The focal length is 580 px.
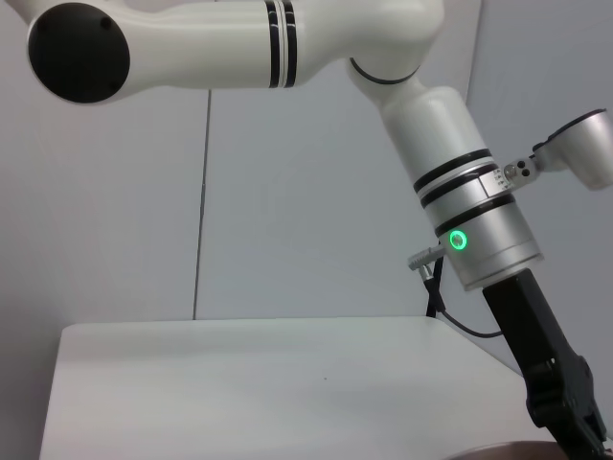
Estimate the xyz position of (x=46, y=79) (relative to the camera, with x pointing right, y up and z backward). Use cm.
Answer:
(-15.9, 9.1, -34.9)

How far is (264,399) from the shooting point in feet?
2.165

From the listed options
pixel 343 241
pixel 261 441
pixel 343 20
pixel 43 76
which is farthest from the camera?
pixel 343 241

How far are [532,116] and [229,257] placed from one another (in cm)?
46.5

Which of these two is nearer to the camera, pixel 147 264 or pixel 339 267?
pixel 147 264

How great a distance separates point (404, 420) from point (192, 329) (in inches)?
13.19

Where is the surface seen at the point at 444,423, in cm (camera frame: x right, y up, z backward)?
(14.8, -21.6, -65.7)

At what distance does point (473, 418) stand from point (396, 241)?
13.30 inches

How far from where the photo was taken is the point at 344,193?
2.928 feet

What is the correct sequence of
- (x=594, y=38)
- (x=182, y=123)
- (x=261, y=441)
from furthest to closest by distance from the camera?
(x=182, y=123) > (x=594, y=38) > (x=261, y=441)

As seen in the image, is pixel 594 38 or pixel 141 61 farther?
pixel 594 38

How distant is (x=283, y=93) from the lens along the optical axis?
2.690 feet

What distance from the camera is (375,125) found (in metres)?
0.879

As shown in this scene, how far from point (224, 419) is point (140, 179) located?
35.0 centimetres

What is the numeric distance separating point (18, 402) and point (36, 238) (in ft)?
0.774

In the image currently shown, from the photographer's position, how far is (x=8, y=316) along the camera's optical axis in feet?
2.544

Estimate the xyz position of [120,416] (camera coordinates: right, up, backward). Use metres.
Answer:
(-0.195, -0.187, -0.592)

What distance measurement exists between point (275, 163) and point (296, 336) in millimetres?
255

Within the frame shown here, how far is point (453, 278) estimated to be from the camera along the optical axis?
954 millimetres

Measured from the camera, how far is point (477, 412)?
692 millimetres

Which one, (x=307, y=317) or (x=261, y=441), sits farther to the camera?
(x=307, y=317)

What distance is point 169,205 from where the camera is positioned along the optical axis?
0.808 m

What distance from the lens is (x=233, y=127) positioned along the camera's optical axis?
31.91 inches
